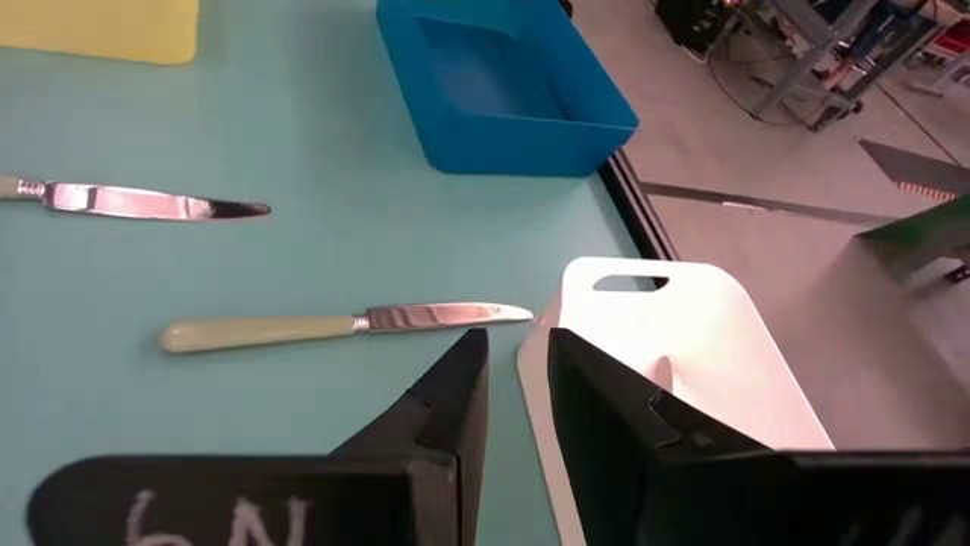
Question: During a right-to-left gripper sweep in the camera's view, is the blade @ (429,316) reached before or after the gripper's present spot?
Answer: after

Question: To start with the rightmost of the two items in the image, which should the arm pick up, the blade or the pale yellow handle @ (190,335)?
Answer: the blade

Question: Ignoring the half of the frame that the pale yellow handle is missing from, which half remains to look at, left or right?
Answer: left

